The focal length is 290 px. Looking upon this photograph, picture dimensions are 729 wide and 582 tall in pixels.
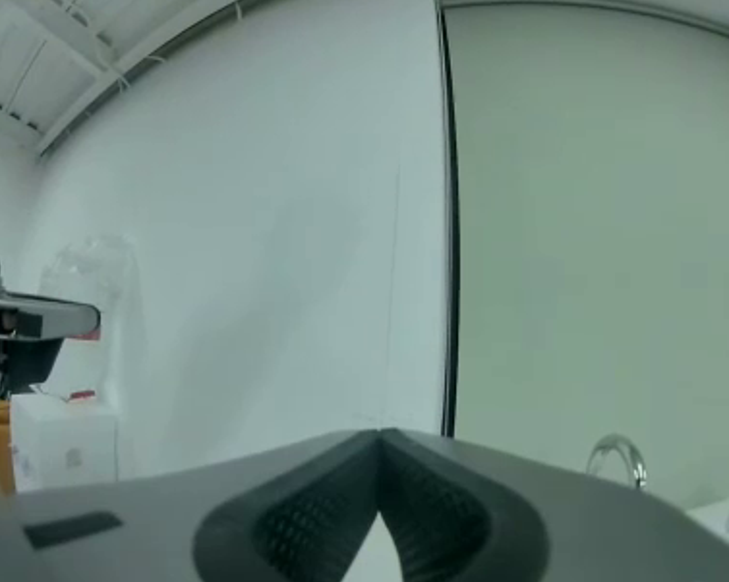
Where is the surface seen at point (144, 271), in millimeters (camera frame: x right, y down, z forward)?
(-734, -61, 844)

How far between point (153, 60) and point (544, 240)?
8.084 feet

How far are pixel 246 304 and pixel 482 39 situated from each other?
1216 mm

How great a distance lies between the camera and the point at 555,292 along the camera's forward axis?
1.980 ft

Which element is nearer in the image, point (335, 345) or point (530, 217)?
point (335, 345)

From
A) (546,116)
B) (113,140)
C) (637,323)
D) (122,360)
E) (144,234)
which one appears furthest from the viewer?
(113,140)

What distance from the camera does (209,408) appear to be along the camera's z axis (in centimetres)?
64.7

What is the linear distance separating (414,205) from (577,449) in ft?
2.124

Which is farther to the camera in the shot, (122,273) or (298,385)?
(122,273)

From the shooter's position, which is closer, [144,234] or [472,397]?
[472,397]

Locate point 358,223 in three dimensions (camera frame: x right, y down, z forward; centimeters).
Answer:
(-1.3, -14.6, 61.9)

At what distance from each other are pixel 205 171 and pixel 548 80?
1.157 metres

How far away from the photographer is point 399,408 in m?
0.514

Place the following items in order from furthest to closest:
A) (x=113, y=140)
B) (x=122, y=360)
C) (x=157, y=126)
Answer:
(x=113, y=140) → (x=157, y=126) → (x=122, y=360)

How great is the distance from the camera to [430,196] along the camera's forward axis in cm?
58.1

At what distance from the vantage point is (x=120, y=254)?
86.8 centimetres

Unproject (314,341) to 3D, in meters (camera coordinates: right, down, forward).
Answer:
(-0.104, 0.104, 0.594)

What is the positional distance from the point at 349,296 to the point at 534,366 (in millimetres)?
438

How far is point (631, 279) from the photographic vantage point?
0.552 m

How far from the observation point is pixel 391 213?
1.970 ft

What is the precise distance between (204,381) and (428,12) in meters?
1.305

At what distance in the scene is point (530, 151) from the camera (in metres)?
0.693

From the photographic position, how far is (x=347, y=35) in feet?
2.645
